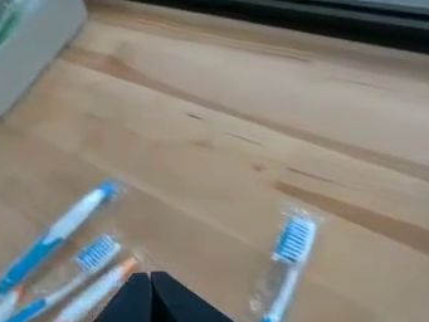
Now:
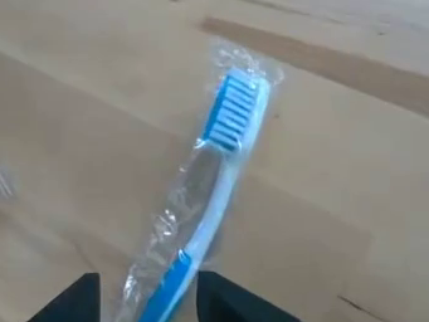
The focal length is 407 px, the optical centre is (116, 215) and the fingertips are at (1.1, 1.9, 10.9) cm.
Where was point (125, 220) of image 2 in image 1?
[230, 297]
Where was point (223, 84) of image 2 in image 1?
[288, 225]
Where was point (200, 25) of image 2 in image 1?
[273, 186]
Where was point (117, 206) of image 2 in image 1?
[225, 289]
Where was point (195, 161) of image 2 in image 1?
[272, 266]
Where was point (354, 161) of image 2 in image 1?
[367, 270]
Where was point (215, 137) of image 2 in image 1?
[284, 254]
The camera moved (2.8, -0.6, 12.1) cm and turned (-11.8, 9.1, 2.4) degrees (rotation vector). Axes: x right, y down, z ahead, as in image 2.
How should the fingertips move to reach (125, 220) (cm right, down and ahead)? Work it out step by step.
In image 1: (230, 297)
Lens distortion: small
Without the rotation = (230, 297) rotated by (11.8, -9.1, -2.4) degrees = (163, 207)
Shift in x = 163 − 125 = 38 px
Pixels from centre = 163 − 116 = 47 px
Depth = (focal length × move right − pixels from centre × move ahead) / shift = (407 × 2.8 − 47 × 12.1) / 38 = (1139.6 − 568.7) / 38 = 570.9 / 38 = 15.0 cm
Right of the camera = (x − centre x) × depth / focal length = (125 − 116) × 15.0 / 407 = 0.3 cm
Down from the camera = (y − centre y) × depth / focal length = (220 − 215) × 15.0 / 407 = 0.2 cm
Offset = (right, down, depth) − fingertips = (0.3, 0.2, 15.0) − (1.1, 1.9, 10.9) = (-0.8, -1.7, 4.1) cm
If I closed now, would that point be between the fingertips? no
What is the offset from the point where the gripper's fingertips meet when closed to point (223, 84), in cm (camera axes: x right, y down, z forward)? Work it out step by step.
In image 1: (288, 225)
Lens distortion: small
Without the rotation = (288, 225) rotated by (11.8, -9.1, -2.4) degrees = (217, 136)
Shift in y = 136 − 84 = 52 px
Pixels from centre = 136 − 215 = -79 px
Depth = (focal length × move down − pixels from centre × move ahead) / shift = (407 × (-0.6) − (-79) × 12.1) / 52 = (-244.2 − (-955.9)) / 52 = 711.7 / 52 = 13.7 cm
Right of the camera = (x − centre x) × depth / focal length = (223 − 116) × 13.7 / 407 = 3.6 cm
Down from the camera = (y − centre y) × depth / focal length = (84 − 215) × 13.7 / 407 = -4.4 cm
Offset = (right, down, depth) − fingertips = (3.6, -4.4, 13.7) − (1.1, 1.9, 10.9) = (2.5, -6.3, 2.8) cm
If I closed now, would that point be between the fingertips? no
